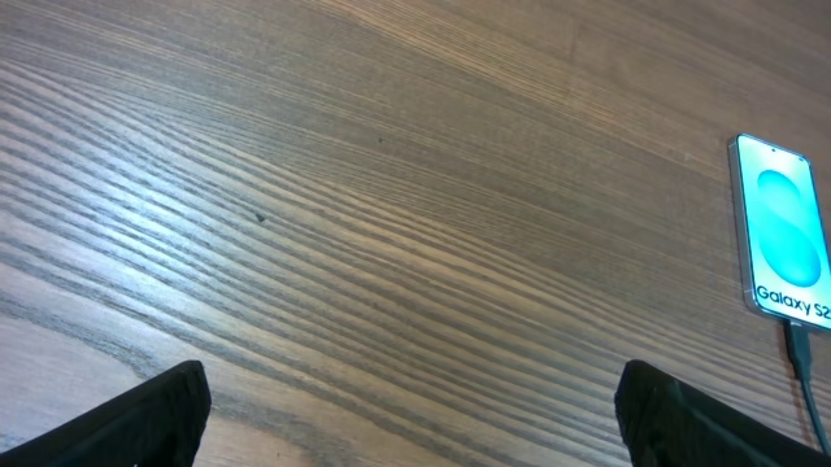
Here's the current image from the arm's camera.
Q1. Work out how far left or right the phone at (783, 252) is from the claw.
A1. Right by 25.8 cm.

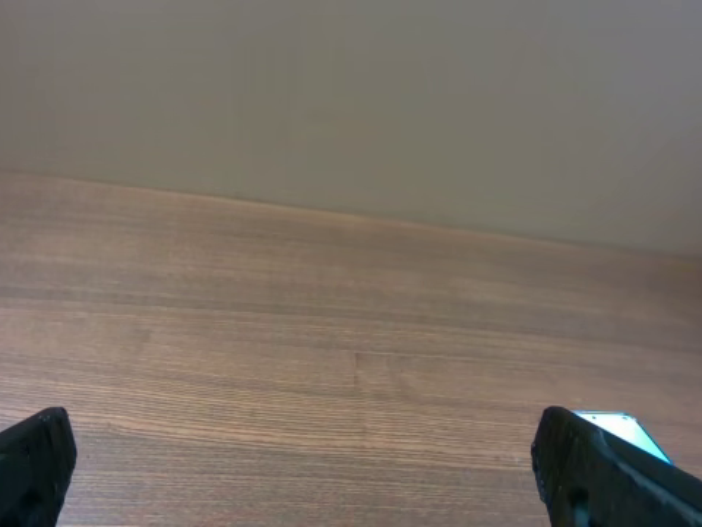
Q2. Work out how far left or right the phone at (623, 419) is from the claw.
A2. Right by 23.9 cm.

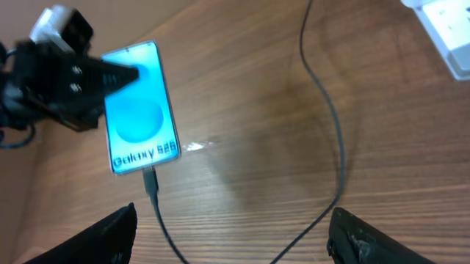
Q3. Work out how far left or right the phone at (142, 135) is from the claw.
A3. Left by 9.1 cm.

